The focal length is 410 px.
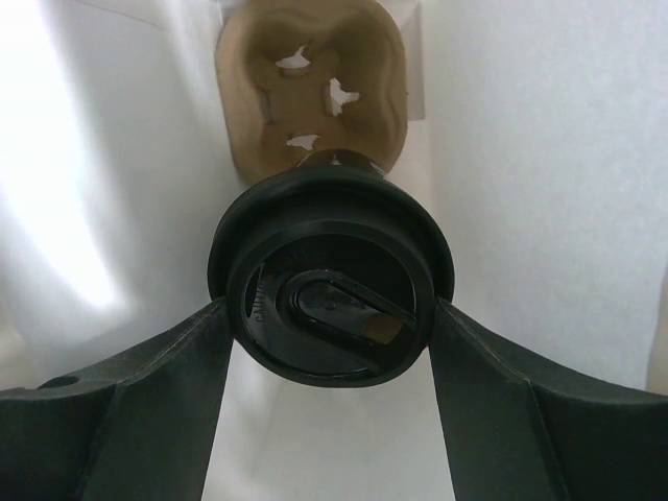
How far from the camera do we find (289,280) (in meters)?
0.134

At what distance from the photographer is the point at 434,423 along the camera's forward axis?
0.326 metres

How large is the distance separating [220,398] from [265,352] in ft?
0.079

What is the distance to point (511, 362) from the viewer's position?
8.7 cm

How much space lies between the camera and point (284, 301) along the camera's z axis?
0.452 ft

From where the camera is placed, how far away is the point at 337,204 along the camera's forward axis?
0.418 ft

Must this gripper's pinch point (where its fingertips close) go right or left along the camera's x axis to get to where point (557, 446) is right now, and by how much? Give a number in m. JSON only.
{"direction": "right", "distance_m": 0.035}

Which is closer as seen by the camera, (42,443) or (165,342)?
(42,443)

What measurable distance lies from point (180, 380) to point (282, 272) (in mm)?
49

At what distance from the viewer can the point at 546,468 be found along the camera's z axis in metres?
0.065

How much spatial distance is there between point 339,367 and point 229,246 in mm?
59

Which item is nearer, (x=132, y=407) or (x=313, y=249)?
(x=132, y=407)

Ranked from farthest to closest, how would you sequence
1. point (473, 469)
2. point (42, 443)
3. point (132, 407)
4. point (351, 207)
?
point (351, 207) → point (473, 469) → point (132, 407) → point (42, 443)

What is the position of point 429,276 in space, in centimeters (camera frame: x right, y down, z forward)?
(3.0, 0.7, 13.0)

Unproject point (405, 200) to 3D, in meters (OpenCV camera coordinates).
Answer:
(0.023, -0.018, 0.133)

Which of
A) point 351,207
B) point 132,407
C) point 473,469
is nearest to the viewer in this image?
point 132,407

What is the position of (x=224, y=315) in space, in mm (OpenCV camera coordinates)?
(-36, 20, 133)

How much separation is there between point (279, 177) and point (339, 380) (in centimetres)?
7.6

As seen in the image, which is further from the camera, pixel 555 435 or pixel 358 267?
pixel 358 267

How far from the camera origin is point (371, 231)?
122mm

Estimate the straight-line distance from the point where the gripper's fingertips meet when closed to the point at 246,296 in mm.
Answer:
31

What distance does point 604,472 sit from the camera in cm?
5.5

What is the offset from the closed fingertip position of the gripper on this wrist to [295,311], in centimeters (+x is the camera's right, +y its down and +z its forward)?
(-1.2, 0.0, -0.9)

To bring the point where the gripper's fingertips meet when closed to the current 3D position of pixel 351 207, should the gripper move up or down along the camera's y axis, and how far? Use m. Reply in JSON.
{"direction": "up", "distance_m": 0.034}

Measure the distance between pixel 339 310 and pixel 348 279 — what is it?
14 millimetres

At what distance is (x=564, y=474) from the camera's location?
2.45 inches

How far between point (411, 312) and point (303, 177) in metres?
0.057
